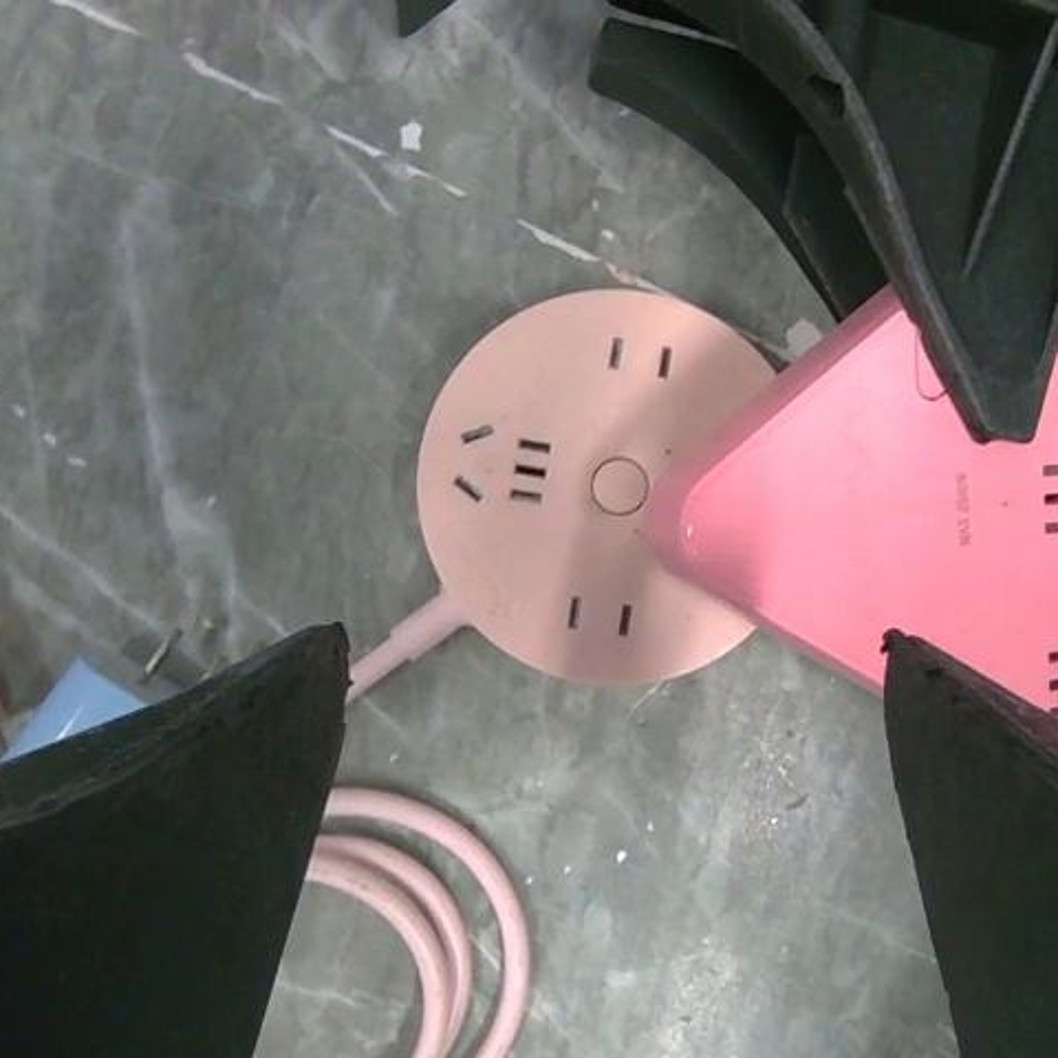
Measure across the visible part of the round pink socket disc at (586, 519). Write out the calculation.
Actual size ~ 9.7 cm
Opposite edges: (573, 679), (606, 292)
Apparent size = sqrt((606 - 573)**2 + (679 - 292)**2) = 388 px
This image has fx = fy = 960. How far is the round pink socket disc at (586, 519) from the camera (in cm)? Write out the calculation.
Distance = focal length * actual size / apparent size = 960 * 9.7 / 388 = 24.0 cm
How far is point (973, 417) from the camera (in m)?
0.197
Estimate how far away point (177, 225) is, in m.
0.255
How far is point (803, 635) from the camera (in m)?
0.198
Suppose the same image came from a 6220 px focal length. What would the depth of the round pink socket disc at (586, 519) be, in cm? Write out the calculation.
Distance = focal length * actual size / apparent size = 6220 * 9.7 / 388 = 155.5 cm
